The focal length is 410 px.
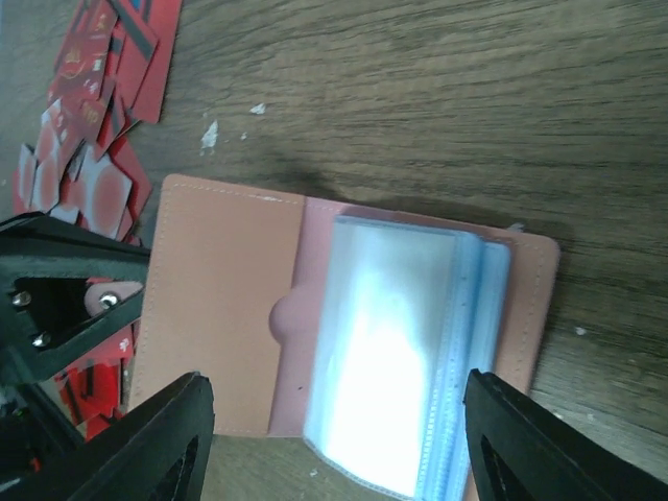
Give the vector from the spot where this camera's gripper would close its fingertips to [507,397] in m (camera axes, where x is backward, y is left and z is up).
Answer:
(0.016, -0.033, 0.006)

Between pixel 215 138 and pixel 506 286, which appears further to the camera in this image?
pixel 215 138

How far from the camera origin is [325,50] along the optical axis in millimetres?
181

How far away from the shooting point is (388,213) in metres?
0.158

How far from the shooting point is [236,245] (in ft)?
0.526

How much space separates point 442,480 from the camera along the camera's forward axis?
0.128 metres

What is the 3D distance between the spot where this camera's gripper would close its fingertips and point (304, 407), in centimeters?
7.5

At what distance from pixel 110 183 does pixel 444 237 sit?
0.285 metres

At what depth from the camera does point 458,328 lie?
0.117 meters

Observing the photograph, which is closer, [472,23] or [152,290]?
[472,23]

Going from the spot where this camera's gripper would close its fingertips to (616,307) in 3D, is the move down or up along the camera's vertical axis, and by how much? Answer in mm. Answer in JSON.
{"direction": "up", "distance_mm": 18}

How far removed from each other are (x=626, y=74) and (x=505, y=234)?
5.4 centimetres

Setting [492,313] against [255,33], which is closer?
[492,313]

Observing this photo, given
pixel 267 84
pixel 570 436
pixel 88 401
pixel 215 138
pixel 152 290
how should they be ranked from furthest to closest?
1. pixel 88 401
2. pixel 215 138
3. pixel 267 84
4. pixel 152 290
5. pixel 570 436

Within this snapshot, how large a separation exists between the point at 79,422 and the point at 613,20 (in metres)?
0.436

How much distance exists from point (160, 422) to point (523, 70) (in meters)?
0.140

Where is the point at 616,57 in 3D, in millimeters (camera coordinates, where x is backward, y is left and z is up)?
(-114, -80, 54)

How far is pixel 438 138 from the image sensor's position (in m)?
0.148

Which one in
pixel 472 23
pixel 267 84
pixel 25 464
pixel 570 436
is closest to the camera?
pixel 570 436

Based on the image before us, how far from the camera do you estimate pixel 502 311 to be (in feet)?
0.398

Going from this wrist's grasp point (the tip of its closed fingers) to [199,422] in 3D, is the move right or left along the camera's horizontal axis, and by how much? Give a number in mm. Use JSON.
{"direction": "left", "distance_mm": 32}

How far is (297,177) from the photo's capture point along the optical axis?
0.191 metres

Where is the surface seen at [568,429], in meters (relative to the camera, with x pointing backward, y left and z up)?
(-0.066, -0.039, -0.029)

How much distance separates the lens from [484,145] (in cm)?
13.7

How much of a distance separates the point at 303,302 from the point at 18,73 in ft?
1.749

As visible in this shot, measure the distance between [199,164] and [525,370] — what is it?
0.202 m

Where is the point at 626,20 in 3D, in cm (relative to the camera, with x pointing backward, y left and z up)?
(-11.3, -8.2, 6.4)
